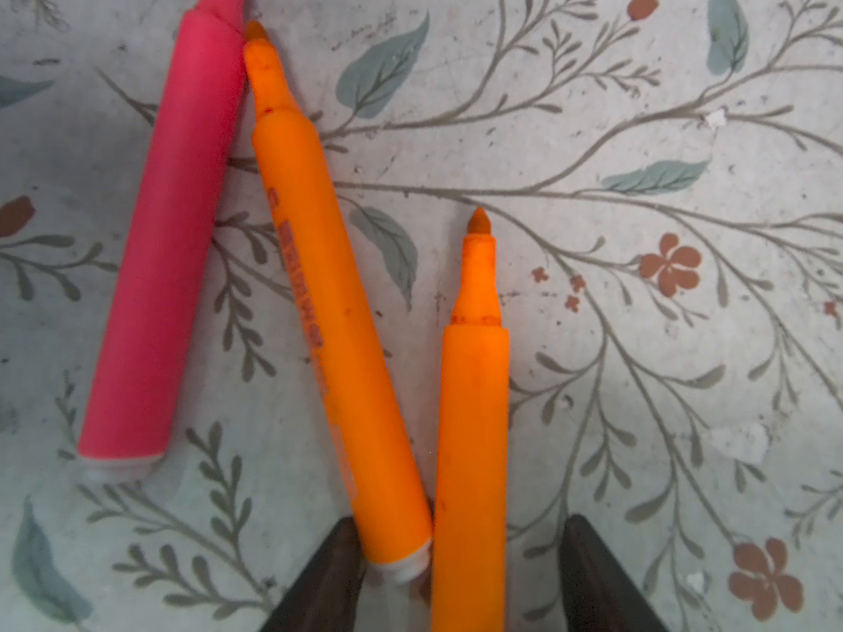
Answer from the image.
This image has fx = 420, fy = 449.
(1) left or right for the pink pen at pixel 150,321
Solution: Pretty sure it's left.
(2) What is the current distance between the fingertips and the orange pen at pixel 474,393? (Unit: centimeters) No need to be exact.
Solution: It measures 4 centimeters.
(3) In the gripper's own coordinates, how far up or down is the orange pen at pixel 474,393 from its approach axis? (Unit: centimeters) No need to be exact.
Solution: The gripper should go 3 centimeters up.
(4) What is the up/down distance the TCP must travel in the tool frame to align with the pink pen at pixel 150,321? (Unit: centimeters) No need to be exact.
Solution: Should be 4 centimeters up.
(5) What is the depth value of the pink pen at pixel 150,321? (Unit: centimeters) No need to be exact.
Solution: About 9 centimeters from the camera.
